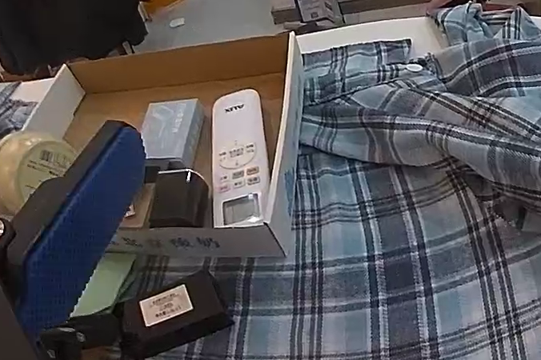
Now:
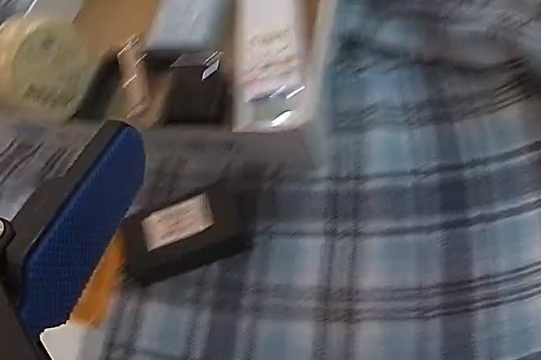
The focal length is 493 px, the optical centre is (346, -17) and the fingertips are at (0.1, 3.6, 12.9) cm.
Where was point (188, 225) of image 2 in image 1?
[177, 307]
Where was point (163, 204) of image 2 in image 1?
[154, 291]
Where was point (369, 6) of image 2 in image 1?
[325, 117]
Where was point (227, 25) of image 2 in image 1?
[201, 140]
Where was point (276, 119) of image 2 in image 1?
[247, 218]
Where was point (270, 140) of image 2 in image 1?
[243, 233]
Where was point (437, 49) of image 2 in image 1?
[384, 153]
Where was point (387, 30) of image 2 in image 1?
[341, 138]
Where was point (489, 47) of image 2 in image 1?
[428, 148]
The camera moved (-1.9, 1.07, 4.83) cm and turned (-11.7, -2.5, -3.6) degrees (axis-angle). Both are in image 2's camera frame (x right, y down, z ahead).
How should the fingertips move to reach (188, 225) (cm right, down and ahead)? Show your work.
Same point in image 1: (177, 307)
Lens distortion: too large to triangulate
Depth by eye: about 20.7 cm
Right of the camera: about -7.5 cm
Down from the camera: about 11.6 cm
Offset = (right, down, depth) - fingertips = (-7.5, 11.6, 20.7) - (0.1, 3.6, 12.9) = (-7.6, 8.0, 7.8) cm
Is that point where the fingertips would close? no
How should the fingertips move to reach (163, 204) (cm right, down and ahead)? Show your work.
Same point in image 1: (154, 291)
Lens distortion: too large to triangulate
Depth by eye: about 21.7 cm
Right of the camera: about -9.1 cm
Down from the camera: about 11.0 cm
Offset = (right, down, depth) - fingertips = (-9.1, 11.0, 21.7) - (0.1, 3.6, 12.9) = (-9.2, 7.4, 8.8) cm
Is that point where the fingertips would close? no
